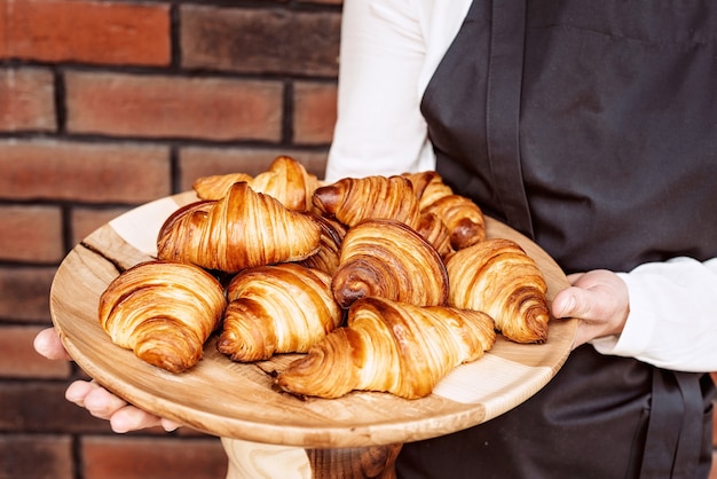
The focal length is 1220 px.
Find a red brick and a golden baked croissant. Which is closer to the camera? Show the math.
Red brick: at (174, 107), depth ≈ 143.0 cm
Golden baked croissant: at (389, 351), depth ≈ 87.4 cm
Comparison: 87.4 < 143.0
Closer to the camera: golden baked croissant
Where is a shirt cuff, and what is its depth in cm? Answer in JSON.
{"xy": [632, 326], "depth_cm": 108.9}
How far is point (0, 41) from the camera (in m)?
1.38
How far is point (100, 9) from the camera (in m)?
1.38
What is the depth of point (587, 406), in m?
1.16
